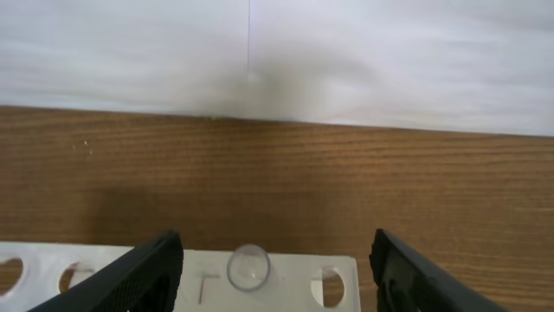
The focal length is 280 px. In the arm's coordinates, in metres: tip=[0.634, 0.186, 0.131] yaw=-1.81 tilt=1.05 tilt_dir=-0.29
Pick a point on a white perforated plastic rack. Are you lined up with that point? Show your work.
White perforated plastic rack: pixel (291, 291)
Going straight down, the gripper lands at: (268, 270)
Offset right in the image ≈ 0.013 m
Offset up in the image ≈ -0.009 m
Image right, in the arm's axes = (cos(yaw), sin(yaw)) = (cos(-1.81), sin(-1.81)) = (-0.237, -0.972)
Image up, in the arm's axes = (-sin(yaw), cos(yaw)) = (0.972, -0.237)
Move = offset right × image right + offset up × image up = 0.013 × (-0.237, -0.972) + (-0.009) × (0.972, -0.237) = (-0.012, -0.011) m
New position = tip + move = (0.634, 0.186) + (-0.012, -0.011) = (0.622, 0.175) m
Length of the move = √((-0.012)² + (-0.011)²) = 0.016 m
Lined up (within 0.02 m)? 0.016 < 0.02, so yes
